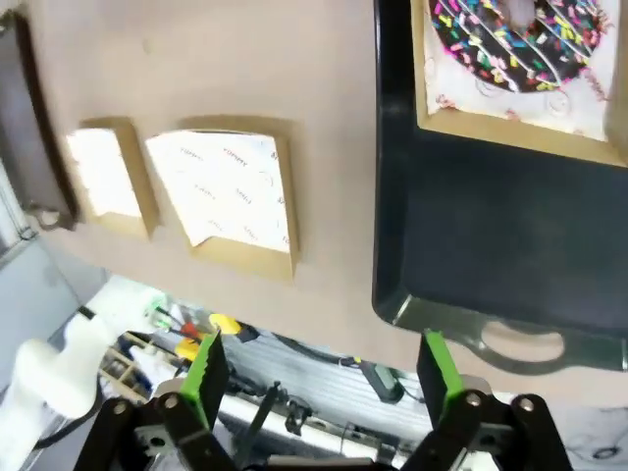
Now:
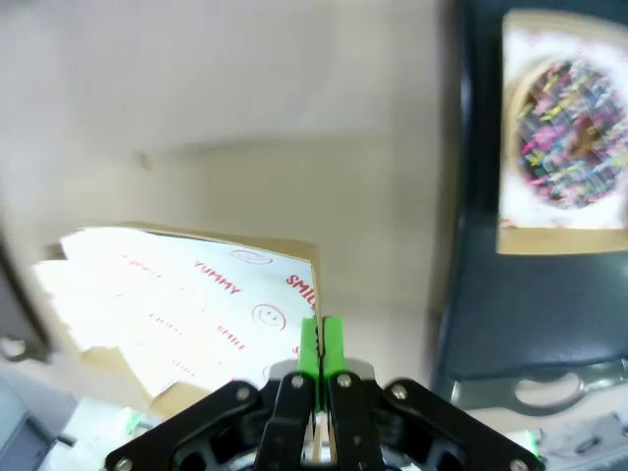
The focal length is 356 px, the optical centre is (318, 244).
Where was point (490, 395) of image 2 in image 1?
[447, 324]
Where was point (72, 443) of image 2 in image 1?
[91, 316]
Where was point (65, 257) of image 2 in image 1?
[90, 131]
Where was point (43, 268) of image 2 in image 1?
[74, 140]
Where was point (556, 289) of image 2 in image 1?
[528, 209]
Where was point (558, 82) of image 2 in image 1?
out of view
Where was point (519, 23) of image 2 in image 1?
out of view
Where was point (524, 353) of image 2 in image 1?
[491, 284]
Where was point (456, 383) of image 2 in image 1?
[411, 297]
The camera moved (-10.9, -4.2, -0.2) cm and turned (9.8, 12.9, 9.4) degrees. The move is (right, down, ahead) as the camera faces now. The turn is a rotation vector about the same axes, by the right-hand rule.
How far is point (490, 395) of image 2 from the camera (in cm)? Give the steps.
In image 1: (447, 324)
Lens distortion: too large to triangulate
Depth by eye ≈ 30.3 cm
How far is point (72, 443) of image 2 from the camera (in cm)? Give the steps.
In image 1: (91, 316)
Lens distortion: too large to triangulate
Depth by eye ≈ 51.2 cm
